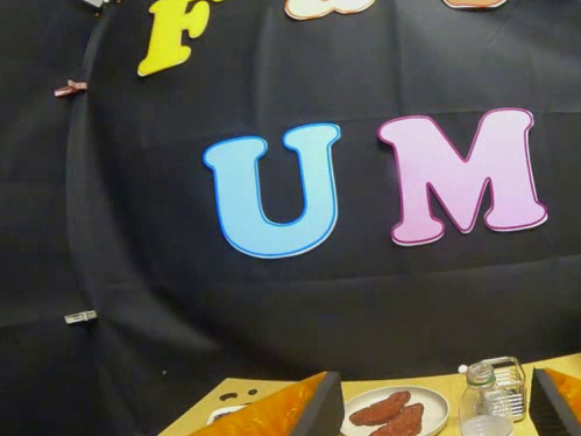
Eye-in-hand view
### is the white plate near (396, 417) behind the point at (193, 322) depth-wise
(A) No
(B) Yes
A

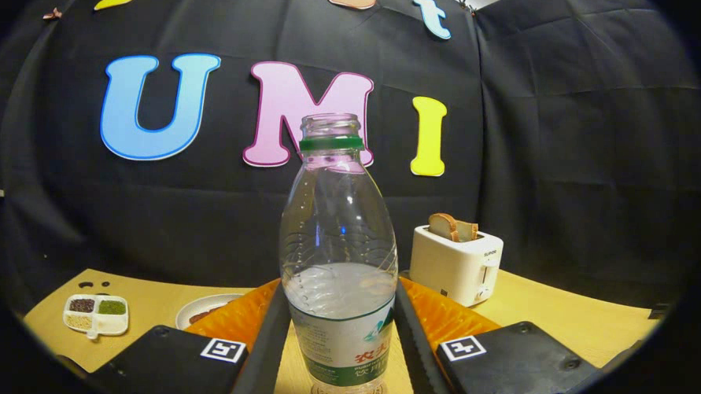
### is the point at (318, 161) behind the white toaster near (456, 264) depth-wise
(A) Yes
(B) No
B

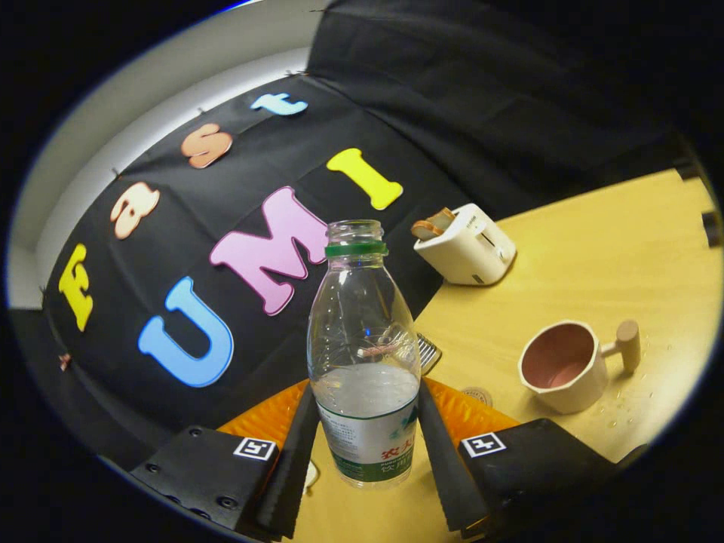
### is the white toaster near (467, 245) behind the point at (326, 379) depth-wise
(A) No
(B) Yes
B

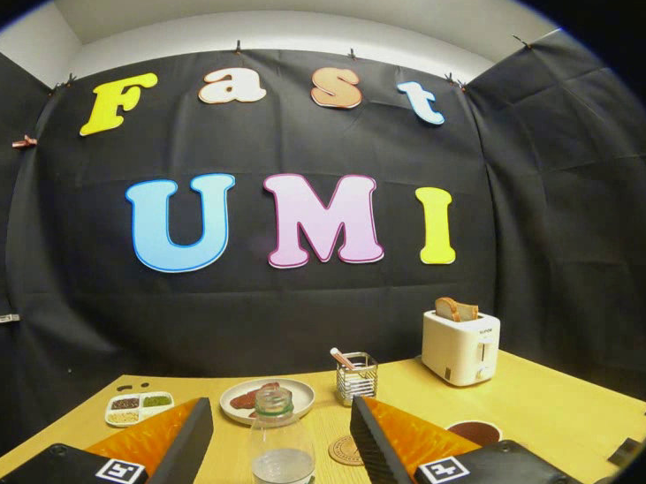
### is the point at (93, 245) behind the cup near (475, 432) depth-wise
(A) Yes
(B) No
A

